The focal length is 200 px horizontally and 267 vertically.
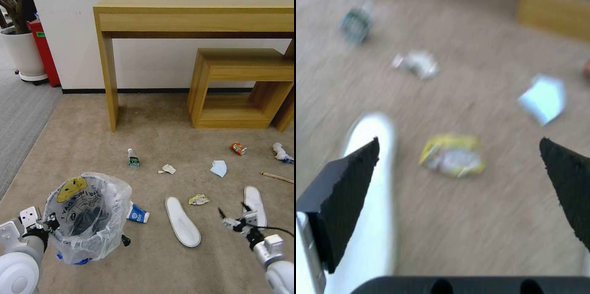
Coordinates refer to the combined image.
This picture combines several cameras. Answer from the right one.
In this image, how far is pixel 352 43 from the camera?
0.606m

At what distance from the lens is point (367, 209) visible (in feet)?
0.903

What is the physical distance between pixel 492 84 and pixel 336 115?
401 millimetres

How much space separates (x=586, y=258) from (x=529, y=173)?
0.445 feet

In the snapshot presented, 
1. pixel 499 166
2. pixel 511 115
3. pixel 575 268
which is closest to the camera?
pixel 575 268

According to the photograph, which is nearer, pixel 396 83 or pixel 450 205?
pixel 450 205

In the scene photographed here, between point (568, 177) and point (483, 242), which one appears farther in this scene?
point (483, 242)

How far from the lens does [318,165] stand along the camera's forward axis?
34.3cm

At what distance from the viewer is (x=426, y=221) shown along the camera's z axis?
0.305 metres

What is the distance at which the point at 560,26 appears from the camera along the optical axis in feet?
2.486

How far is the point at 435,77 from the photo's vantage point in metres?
0.546

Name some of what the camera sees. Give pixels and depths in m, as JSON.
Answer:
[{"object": "yellow wrapper", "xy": [453, 154], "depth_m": 0.363}]

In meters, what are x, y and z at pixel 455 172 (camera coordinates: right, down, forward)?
(0.023, 0.035, 0.353)

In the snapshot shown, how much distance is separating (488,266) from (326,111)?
0.396 meters

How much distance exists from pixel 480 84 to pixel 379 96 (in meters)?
0.269

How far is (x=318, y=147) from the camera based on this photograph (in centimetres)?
36.8

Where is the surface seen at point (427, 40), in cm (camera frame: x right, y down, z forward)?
(-5.2, -27.9, 68.0)

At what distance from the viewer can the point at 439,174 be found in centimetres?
35.7
